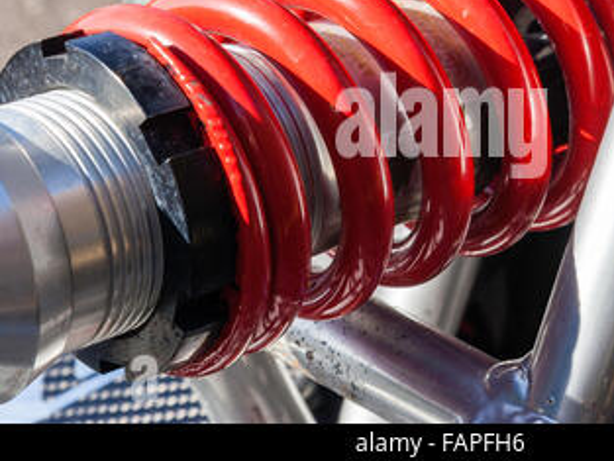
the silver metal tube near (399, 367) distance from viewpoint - 523 mm
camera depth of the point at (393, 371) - 523 mm
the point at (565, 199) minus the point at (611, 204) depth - 98 mm
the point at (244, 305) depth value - 455 mm
